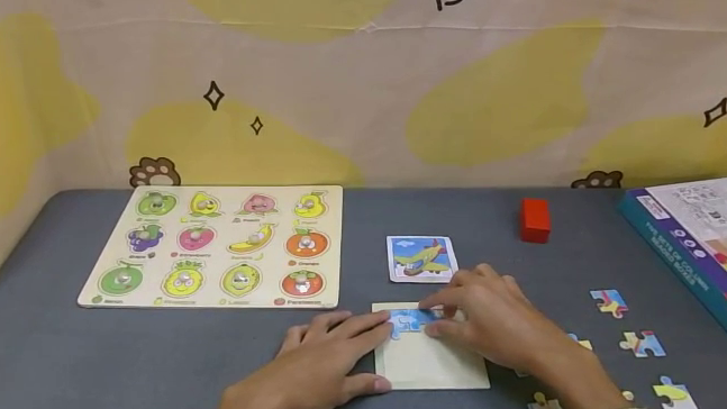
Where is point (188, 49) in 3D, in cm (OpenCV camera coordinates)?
(-20.7, -20.4, 60.9)

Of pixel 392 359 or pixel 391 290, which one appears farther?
pixel 391 290

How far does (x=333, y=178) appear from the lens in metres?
0.754

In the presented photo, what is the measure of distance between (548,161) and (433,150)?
16.8 cm

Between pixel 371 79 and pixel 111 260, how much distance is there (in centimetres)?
40.9

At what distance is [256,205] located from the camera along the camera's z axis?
2.417ft

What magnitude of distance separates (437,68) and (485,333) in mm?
343

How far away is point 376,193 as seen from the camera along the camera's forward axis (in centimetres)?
77.0

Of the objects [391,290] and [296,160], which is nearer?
[391,290]

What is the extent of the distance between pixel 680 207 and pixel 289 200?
0.509 metres

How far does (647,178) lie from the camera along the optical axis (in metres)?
0.774

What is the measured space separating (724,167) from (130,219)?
0.818 m

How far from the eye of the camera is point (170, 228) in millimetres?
701

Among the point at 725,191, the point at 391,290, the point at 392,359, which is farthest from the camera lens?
the point at 725,191

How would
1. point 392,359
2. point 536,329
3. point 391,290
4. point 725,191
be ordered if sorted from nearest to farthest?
point 536,329 < point 392,359 < point 391,290 < point 725,191

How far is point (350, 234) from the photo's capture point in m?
0.699

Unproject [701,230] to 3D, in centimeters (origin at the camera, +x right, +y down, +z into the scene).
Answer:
(40.6, 3.4, 66.3)

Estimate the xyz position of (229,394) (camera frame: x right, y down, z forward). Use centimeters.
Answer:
(-11.0, 17.2, 43.6)

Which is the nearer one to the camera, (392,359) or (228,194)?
(392,359)

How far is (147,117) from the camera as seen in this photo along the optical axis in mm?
685

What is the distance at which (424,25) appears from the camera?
0.594 metres

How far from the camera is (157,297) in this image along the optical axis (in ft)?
2.012

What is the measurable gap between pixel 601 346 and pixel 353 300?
0.268m
